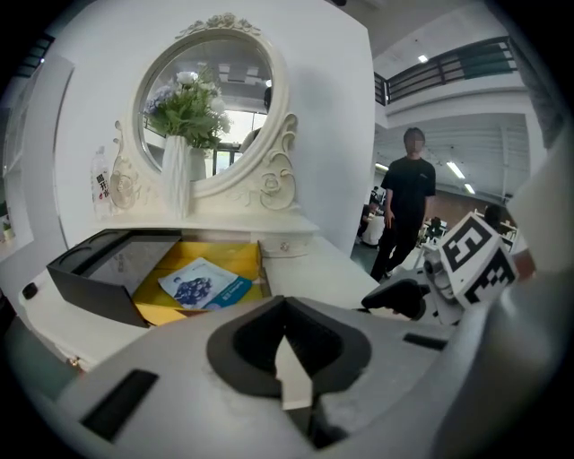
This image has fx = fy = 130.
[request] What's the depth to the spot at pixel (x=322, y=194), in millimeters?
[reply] About 504mm
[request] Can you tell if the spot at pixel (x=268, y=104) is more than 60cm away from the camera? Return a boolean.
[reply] False
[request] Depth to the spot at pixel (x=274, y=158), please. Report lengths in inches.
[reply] About 14.7in
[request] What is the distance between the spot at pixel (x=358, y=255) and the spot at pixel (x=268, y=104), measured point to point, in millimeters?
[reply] About 2514mm
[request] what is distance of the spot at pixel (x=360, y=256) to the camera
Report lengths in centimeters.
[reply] About 222.7cm
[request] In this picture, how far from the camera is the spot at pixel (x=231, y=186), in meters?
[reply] About 0.371m
